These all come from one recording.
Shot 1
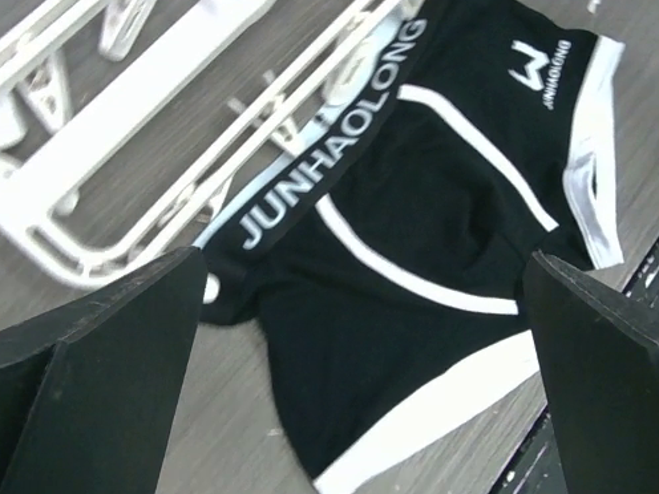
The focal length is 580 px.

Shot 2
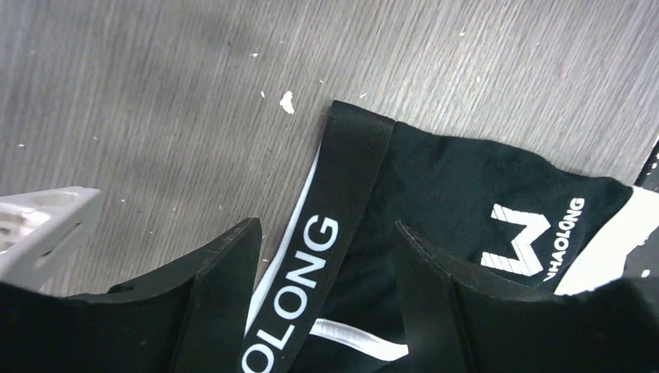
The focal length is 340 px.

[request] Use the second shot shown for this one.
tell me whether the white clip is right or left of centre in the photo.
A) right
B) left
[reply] B) left
